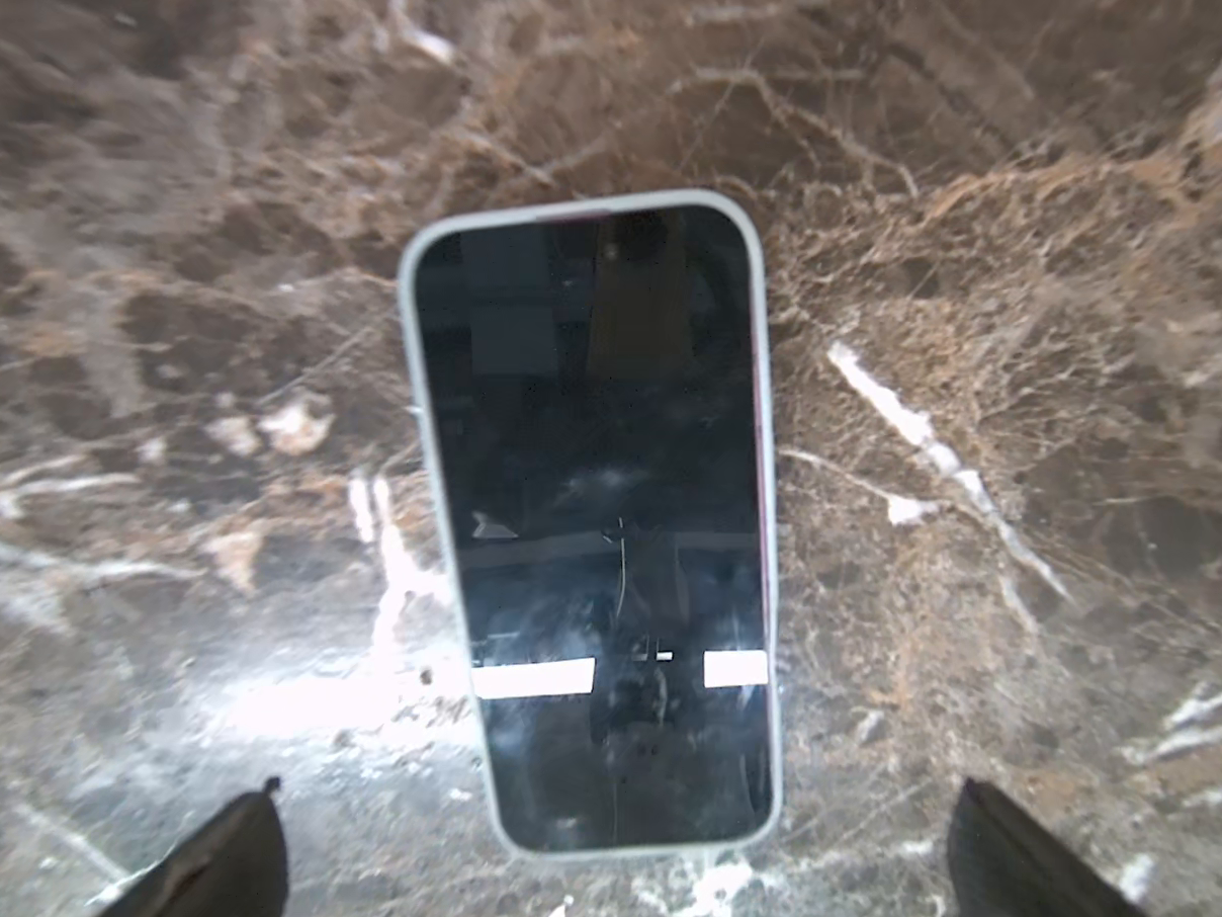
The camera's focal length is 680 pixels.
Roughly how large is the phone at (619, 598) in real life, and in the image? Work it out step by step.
True size ≈ 14.9 cm
Edges: (572, 204), (649, 849)
Size in pixels = √((649 - 572)² + (849 - 204)²) = 650 px
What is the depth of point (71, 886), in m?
0.190
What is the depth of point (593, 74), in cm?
13.9
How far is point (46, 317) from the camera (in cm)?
15.1
